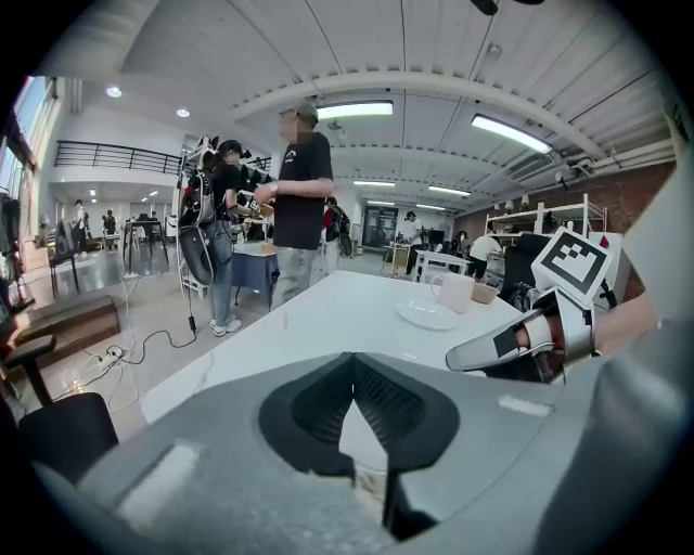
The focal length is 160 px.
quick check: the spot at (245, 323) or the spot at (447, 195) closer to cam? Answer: spot at (245, 323)
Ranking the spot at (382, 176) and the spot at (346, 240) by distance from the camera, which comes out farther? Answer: spot at (382, 176)
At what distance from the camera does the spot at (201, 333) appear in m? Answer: 1.12
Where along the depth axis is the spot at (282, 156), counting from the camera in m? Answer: 3.17
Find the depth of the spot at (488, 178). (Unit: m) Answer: 2.96
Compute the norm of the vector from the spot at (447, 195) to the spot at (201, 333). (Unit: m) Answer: 6.33
